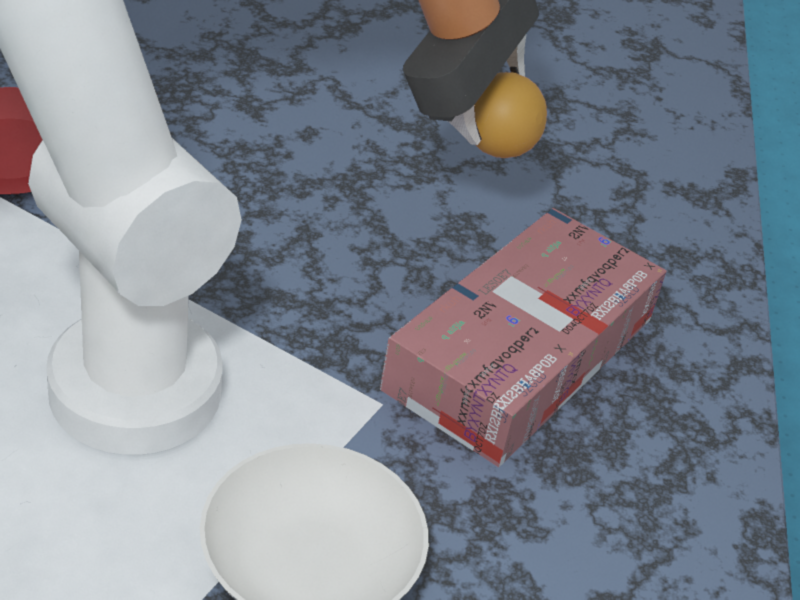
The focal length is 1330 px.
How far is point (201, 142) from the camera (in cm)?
119.9
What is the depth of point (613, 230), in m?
1.180
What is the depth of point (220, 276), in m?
1.067
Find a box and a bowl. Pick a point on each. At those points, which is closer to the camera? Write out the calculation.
Box: at (521, 334), depth ≈ 97.9 cm
Bowl: at (313, 527), depth ≈ 88.6 cm
Comparison: 88.6 < 97.9
Answer: bowl
